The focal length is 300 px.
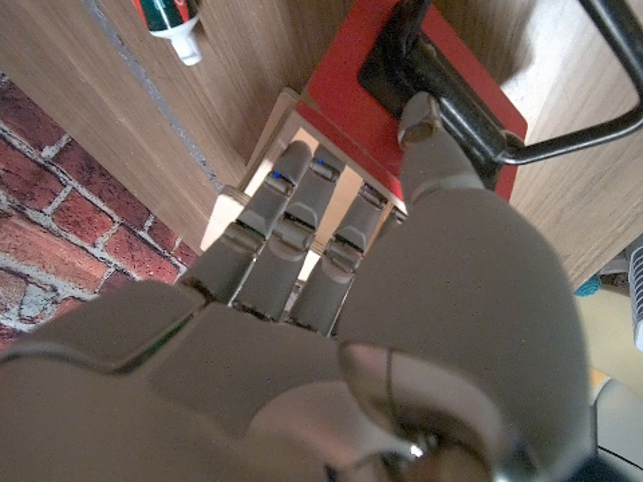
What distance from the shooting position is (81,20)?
0.948 ft

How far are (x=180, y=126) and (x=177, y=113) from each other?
21 millimetres

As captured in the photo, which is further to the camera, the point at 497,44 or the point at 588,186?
the point at 588,186

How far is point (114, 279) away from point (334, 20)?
605mm

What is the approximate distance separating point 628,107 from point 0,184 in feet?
2.213

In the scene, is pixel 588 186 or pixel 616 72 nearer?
pixel 616 72

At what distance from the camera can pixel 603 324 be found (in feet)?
3.883

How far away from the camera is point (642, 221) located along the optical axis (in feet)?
0.703

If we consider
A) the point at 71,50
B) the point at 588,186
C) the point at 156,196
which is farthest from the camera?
the point at 156,196

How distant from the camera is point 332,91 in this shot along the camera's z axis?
0.120m

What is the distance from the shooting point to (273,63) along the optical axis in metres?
0.240

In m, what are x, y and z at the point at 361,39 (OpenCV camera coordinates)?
(0.017, -0.078, 0.127)

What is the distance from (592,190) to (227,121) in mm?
327

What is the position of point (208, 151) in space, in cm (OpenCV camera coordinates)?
(-13.6, -10.0, 37.6)

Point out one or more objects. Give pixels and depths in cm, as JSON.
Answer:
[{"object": "toothpaste tube", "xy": [174, 24], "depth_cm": 21.2}]

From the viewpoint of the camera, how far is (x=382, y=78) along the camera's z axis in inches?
4.98

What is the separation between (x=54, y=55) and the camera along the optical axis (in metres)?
0.346

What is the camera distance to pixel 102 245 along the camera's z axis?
0.569 meters
